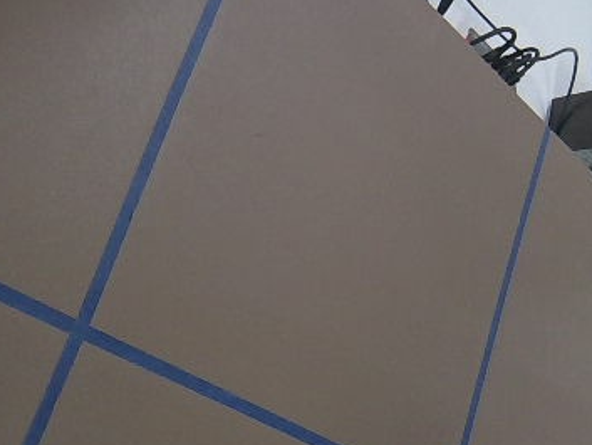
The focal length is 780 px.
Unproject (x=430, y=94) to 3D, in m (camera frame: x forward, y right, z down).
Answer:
(0.711, 0.119, -0.114)

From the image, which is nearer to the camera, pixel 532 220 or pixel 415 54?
pixel 415 54

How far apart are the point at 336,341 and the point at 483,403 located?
0.201 m

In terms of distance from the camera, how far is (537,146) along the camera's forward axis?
0.819 m

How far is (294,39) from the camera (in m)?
0.610

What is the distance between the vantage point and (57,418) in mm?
462

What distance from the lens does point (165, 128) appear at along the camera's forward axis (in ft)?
1.728

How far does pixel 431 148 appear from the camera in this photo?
709 mm

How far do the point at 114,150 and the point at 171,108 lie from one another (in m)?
0.055

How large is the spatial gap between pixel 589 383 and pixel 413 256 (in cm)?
31.3

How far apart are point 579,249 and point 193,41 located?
0.515 m

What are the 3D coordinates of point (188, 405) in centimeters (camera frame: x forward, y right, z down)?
(52.4, -7.3, 12.5)

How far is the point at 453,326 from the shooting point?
0.715 metres

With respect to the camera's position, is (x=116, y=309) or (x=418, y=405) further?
(x=418, y=405)

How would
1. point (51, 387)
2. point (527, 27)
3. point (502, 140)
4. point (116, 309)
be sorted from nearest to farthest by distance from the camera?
point (51, 387)
point (116, 309)
point (502, 140)
point (527, 27)

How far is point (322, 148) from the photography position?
621 mm

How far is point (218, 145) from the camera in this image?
55.5cm

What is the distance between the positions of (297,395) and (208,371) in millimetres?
85

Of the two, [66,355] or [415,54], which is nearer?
[66,355]

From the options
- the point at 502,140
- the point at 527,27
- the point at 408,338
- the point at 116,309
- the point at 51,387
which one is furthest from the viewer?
the point at 527,27

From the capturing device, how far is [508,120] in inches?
31.04

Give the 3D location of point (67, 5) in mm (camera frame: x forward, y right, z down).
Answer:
(487, -143, -136)

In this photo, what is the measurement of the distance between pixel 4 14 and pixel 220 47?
6.19 inches
